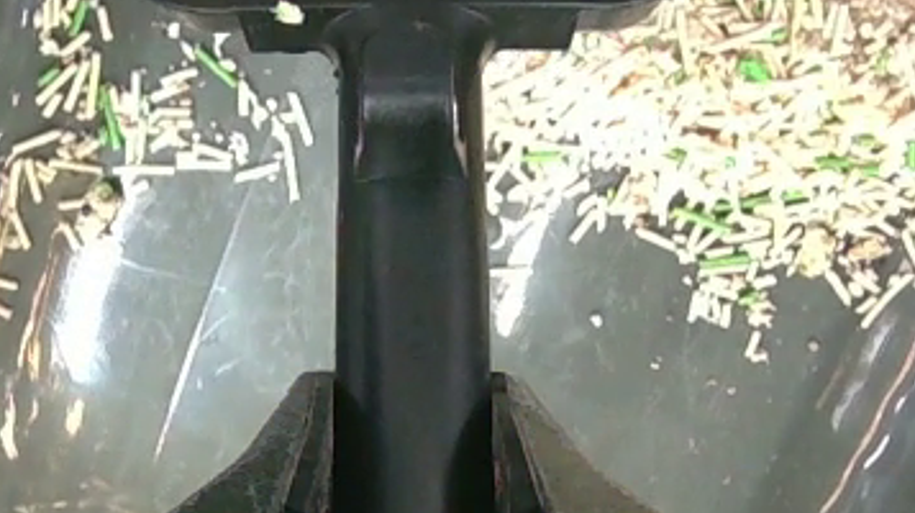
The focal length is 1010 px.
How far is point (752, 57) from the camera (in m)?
0.215
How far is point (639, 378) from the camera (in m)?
0.235
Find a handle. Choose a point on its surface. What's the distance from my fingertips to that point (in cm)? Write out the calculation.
Where the fingertips would meet: pixel (413, 404), depth: about 14.9 cm
Handle: pixel (413, 486), depth: about 12.8 cm
Ahead = object depth - fingertip depth = 12.8 - 14.9 = -2.1 cm
Right of the fingertips: about 0.0 cm
Down from the fingertips: about 0.8 cm
Total distance = sqrt(ahead^2 + right^2 + down^2) = sqrt((-2.1)^2 + 0.0^2 + 0.8^2) = 2.2 cm
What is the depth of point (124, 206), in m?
0.222
